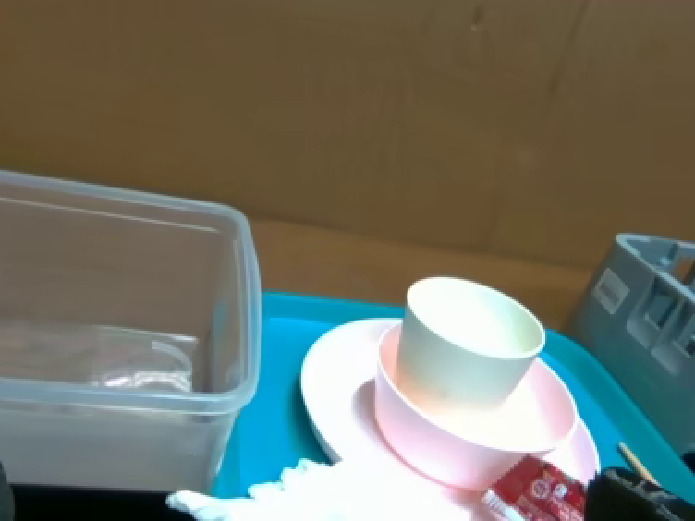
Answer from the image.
estimated depth of the teal tray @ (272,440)	0.34 m.
the bowl @ (461,449) offset from the gripper tips along pointing direction	0.17 m.
the pale pink plate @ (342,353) forward offset from the gripper tips along the gripper's axis	0.27 m.
the teal tray side relative to gripper (left/right)	Left.
the pale pink plate offset from gripper (L/R)	Right: 0.03 m.
